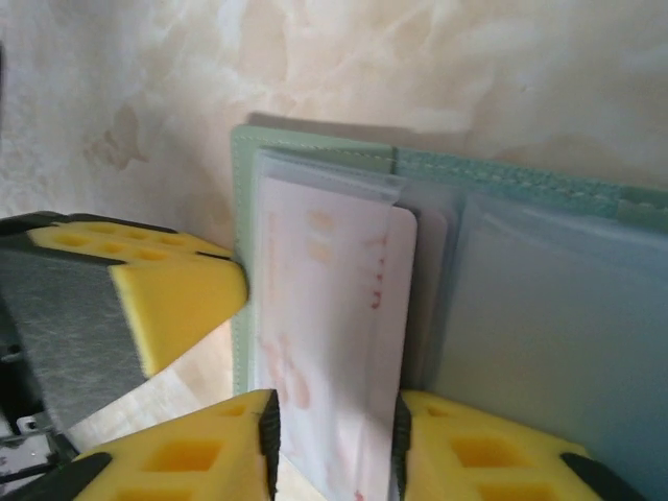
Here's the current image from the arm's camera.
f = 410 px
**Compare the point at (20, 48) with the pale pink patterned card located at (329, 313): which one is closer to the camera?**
The pale pink patterned card located at (329, 313)

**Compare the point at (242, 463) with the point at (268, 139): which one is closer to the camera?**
The point at (242, 463)

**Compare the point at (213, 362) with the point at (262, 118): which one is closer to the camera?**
The point at (262, 118)

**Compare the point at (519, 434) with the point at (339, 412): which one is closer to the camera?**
The point at (519, 434)

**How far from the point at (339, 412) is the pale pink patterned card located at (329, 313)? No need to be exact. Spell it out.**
Three centimetres

